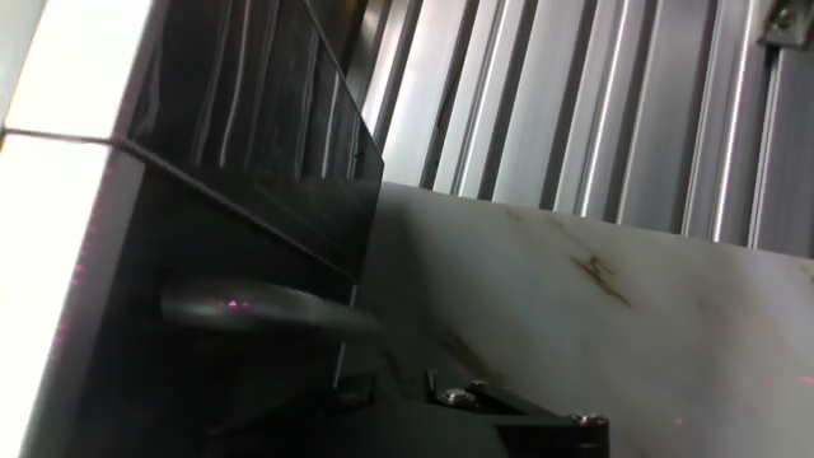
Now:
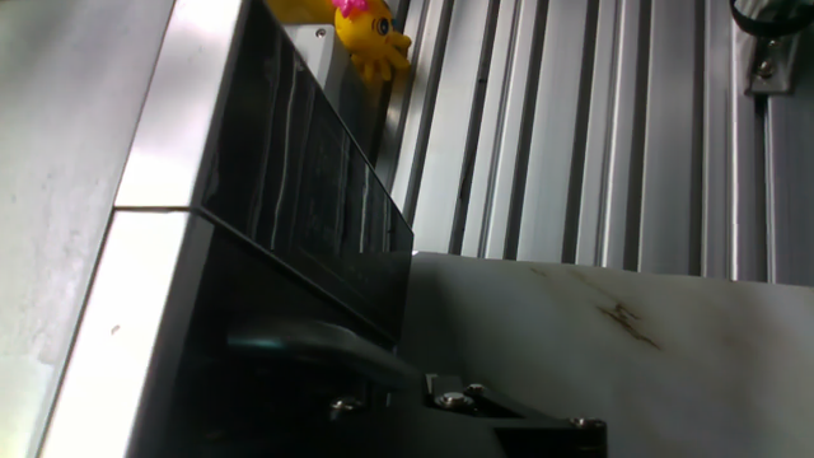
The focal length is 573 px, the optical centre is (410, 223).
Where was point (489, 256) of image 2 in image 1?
[463, 192]
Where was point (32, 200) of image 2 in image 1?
out of view
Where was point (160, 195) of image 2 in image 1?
[72, 122]
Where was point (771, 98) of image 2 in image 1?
[784, 50]
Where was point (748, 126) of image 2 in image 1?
[754, 78]
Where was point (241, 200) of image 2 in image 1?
[183, 128]
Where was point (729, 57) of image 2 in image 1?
[746, 3]
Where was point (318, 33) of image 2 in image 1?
out of view
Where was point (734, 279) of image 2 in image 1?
[715, 238]
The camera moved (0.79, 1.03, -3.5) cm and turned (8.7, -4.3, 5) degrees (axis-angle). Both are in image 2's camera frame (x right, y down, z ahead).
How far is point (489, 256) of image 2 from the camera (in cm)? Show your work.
In image 1: (463, 192)
Lens distortion: small
With the camera's turn undone = (463, 192) rotated by (-8.7, 4.3, -5) degrees = (508, 273)
Shift in x = 508 - 489 = 19 px
Pixels from centre = 508 - 410 = 98 px
Depth = (focal length · move right - pixels from centre · move ahead) / shift = (573 · 0.79 - 98 · (-3.5)) / 19 = (452.67 - (-343)) / 19 = 795.67 / 19 = 41.9 cm
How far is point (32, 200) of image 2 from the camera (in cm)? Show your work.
In image 1: out of view, so can't triangulate
Depth ≈ 16.7 cm
